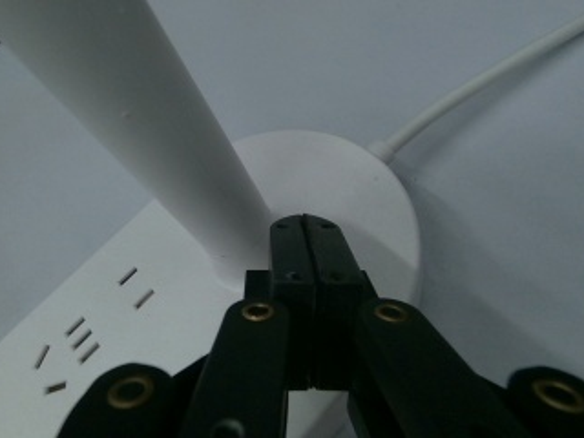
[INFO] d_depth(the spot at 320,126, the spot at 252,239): 0.094m
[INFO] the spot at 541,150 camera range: 0.152m
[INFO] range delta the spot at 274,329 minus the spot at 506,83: -0.107m
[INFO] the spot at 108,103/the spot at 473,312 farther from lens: The spot at 473,312
